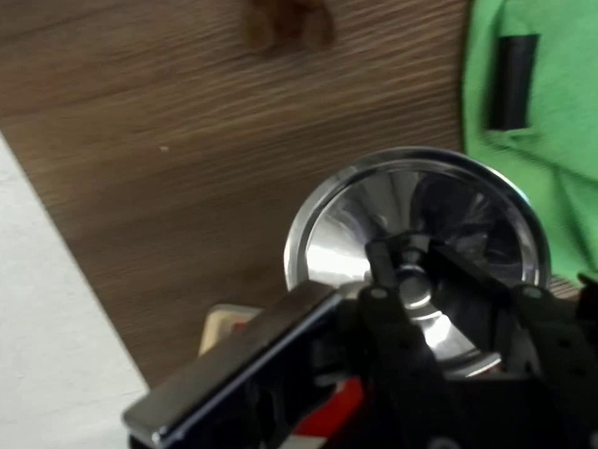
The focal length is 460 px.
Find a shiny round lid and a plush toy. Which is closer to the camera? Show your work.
Shiny round lid: pixel (425, 191), depth ≈ 17.6 cm
Plush toy: pixel (283, 20), depth ≈ 22.8 cm
Depths: 17.6 < 22.8
Closer: shiny round lid
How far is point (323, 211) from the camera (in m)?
0.183
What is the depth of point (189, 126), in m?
0.250
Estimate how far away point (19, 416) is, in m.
1.243
